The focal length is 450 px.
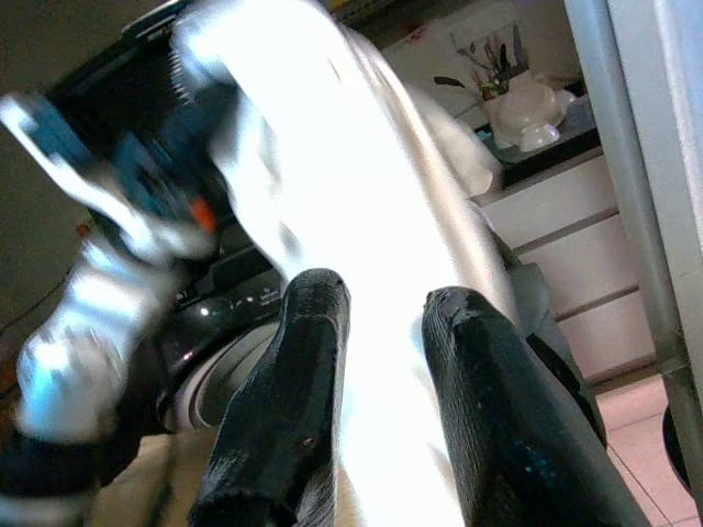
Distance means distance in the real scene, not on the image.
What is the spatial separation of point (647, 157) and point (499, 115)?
82.5 cm

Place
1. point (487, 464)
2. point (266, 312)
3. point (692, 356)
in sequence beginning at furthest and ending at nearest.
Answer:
point (266, 312)
point (692, 356)
point (487, 464)

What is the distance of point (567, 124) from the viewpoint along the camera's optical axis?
945 millimetres

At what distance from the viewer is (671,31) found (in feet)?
0.697

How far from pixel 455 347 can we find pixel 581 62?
10.34 inches

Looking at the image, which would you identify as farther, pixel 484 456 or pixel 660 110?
pixel 660 110

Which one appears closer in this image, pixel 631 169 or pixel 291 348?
pixel 291 348

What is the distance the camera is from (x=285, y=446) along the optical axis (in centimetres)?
5.6

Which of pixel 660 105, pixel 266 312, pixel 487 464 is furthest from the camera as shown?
pixel 266 312

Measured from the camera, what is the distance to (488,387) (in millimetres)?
64

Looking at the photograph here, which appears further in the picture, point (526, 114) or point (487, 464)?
point (526, 114)

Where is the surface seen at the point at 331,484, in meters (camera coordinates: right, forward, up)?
(-0.002, 0.062, -0.032)

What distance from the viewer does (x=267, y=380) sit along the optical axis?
6.5 centimetres

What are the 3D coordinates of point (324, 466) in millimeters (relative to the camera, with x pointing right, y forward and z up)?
(-3, 57, -27)

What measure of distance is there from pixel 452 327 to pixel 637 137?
25.0 centimetres

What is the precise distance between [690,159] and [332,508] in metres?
0.265

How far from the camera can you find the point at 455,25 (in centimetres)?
112.8

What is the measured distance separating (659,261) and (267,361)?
0.308m

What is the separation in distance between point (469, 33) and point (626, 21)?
101.7 centimetres

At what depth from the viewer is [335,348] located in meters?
0.072

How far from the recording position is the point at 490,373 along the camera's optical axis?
0.066 meters

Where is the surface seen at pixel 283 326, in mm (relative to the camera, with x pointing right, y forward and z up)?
(-11, 76, -12)

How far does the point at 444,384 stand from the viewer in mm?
83
